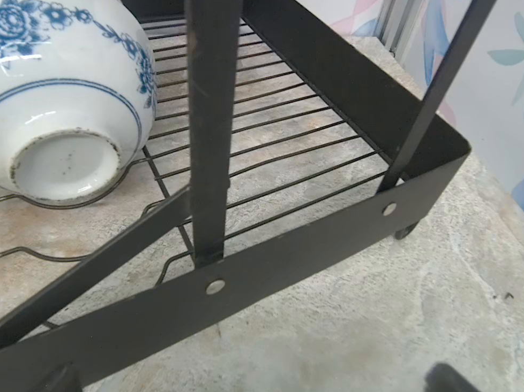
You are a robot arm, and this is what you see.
Going by the photo, to move the white bowl seen at <26, 56> to where the dish rack seen at <305, 99> is, would you go right or left? -> right
To end up at the dish rack seen at <305, 99>, does the white bowl seen at <26, 56> have to move farther from the camera or closer to it? -> farther
